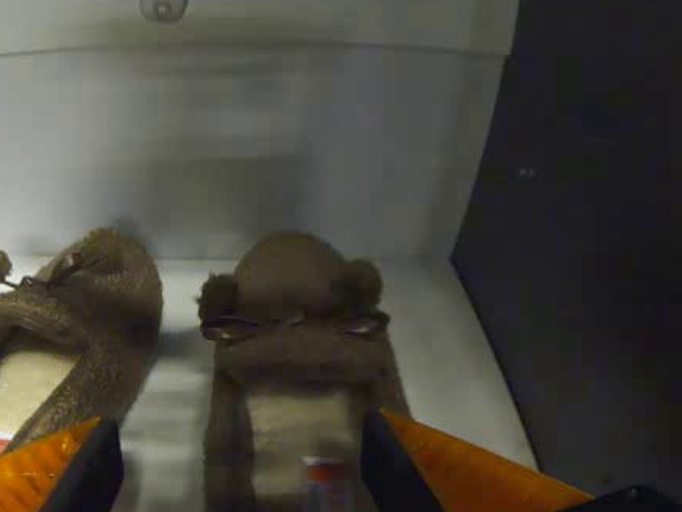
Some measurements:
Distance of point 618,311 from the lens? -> 183 mm
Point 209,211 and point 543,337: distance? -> 206 mm
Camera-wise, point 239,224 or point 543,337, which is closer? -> point 543,337
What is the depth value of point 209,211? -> 301 mm
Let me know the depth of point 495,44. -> 246 mm
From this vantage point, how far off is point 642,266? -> 169 mm
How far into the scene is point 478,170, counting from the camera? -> 303 mm
